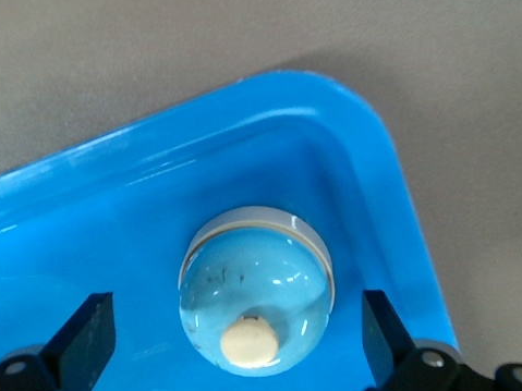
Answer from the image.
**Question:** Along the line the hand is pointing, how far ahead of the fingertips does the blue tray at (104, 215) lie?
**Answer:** Something like 2.0 cm.

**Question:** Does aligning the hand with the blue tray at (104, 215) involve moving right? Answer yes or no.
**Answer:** No.

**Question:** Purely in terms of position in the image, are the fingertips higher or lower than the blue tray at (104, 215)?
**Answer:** The fingertips are lower in the image.

